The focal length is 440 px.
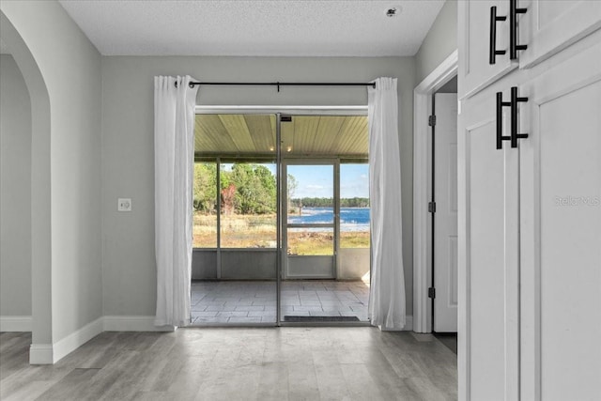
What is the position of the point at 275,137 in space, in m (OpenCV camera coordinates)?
(-0.25, -0.62, 4.34)

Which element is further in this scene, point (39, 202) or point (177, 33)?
point (177, 33)

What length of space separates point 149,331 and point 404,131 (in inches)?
121

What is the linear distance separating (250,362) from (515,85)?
2.80 metres

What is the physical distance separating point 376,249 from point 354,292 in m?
0.54

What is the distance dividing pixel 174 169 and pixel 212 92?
2.73 ft

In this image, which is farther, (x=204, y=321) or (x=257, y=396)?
(x=204, y=321)

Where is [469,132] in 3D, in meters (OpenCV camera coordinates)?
(0.51, -0.20, 1.32)

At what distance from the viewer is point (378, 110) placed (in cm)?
415

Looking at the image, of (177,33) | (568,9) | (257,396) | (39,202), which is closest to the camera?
(568,9)

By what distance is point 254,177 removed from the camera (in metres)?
4.34

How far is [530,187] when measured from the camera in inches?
38.6

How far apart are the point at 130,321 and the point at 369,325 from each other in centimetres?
227

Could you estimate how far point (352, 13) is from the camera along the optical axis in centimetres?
346

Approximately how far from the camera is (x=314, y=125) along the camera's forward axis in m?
4.37

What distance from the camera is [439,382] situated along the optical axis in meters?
2.89

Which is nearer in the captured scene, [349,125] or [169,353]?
[169,353]

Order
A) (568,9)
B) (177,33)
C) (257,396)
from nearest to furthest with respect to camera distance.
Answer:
(568,9) → (257,396) → (177,33)

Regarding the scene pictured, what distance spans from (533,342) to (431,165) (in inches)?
129

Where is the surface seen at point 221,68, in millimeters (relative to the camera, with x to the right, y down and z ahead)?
(-763, -1273, 4234)

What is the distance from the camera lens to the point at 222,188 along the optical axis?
434 centimetres

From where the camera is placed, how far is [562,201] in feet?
2.89

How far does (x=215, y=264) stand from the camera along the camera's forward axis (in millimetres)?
4344
